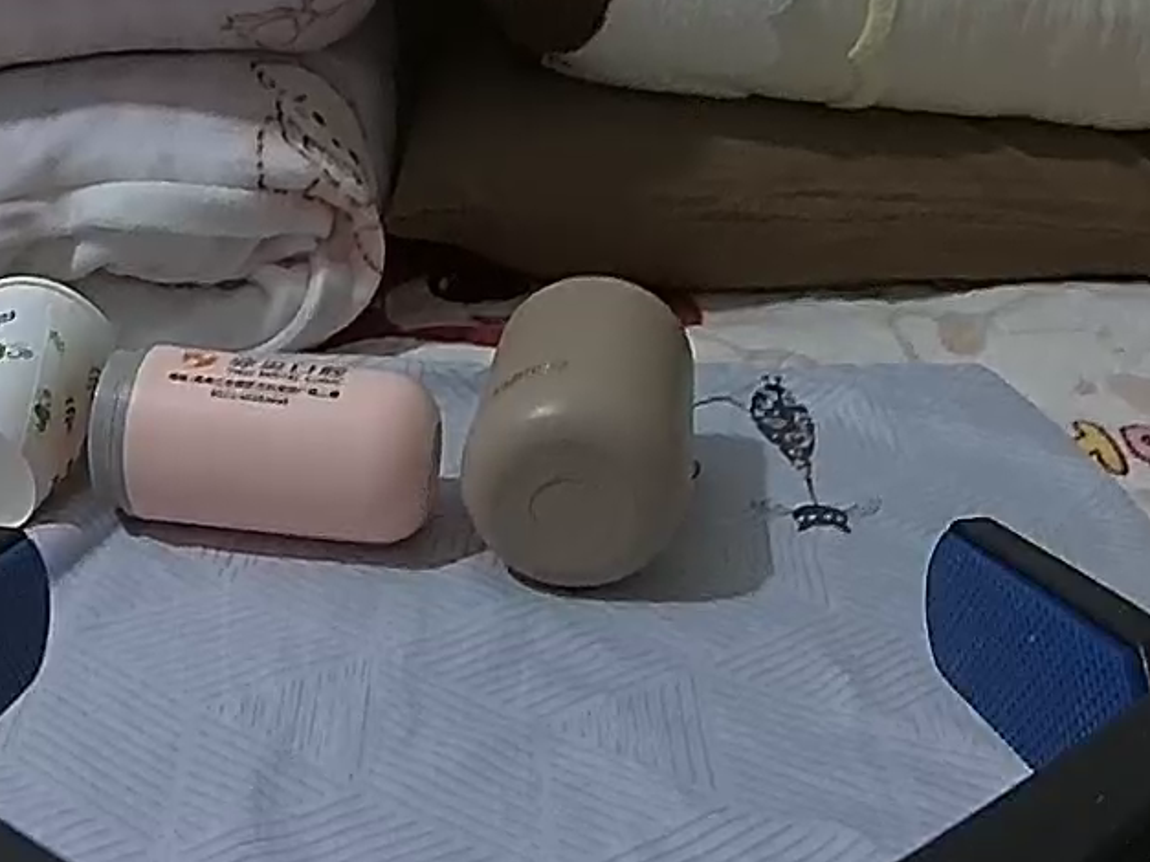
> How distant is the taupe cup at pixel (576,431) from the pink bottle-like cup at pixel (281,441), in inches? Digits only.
3.9
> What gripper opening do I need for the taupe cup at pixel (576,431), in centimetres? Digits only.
7.3
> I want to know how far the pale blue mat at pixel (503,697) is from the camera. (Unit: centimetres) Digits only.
39.7
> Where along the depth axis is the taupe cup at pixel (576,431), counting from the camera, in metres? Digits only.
0.428
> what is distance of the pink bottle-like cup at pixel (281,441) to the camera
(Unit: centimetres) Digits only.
44.9
